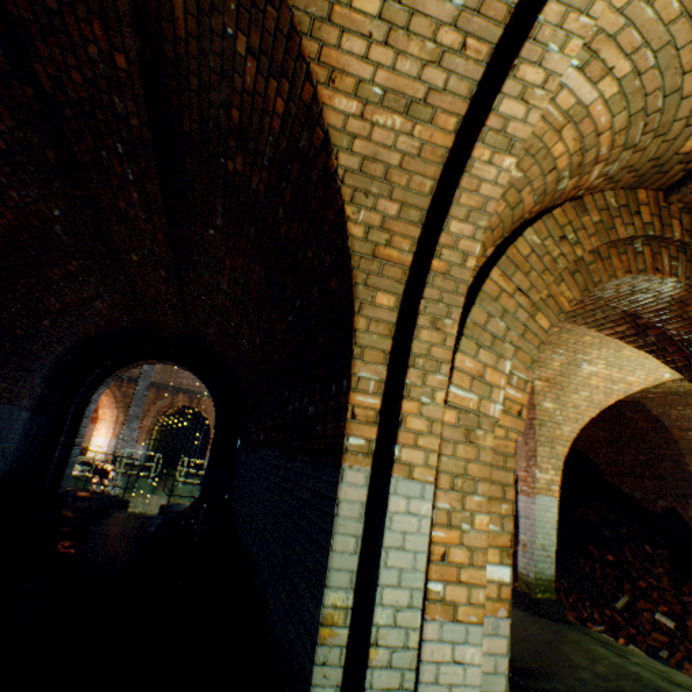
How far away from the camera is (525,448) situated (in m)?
8.38

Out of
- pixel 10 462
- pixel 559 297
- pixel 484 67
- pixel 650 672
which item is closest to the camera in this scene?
pixel 484 67

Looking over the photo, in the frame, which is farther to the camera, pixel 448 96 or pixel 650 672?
pixel 650 672

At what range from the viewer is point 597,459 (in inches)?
496

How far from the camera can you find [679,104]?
8.82 ft

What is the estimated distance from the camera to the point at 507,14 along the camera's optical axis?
2182 millimetres

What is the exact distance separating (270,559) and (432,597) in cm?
223

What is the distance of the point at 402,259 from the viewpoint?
109 inches

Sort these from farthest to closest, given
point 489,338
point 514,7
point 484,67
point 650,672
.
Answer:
1. point 650,672
2. point 489,338
3. point 484,67
4. point 514,7

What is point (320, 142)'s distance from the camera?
2.58 meters

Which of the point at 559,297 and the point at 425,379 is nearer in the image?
the point at 425,379

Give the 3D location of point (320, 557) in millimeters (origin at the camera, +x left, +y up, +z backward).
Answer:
(153, -1271, -2684)

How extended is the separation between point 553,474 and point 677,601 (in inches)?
153

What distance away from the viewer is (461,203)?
99.2 inches

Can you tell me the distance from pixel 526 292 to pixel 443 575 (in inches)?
72.7

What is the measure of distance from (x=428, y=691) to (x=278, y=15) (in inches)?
141

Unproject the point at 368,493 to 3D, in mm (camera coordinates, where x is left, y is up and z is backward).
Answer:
(-134, -877, -2650)

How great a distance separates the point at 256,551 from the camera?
16.5ft

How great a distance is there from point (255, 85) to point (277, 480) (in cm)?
369

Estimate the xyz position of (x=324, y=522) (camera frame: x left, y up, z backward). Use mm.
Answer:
(131, -1085, -2744)

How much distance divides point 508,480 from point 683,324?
9.41 ft

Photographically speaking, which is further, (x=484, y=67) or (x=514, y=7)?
(x=484, y=67)

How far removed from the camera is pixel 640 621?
8.76 metres
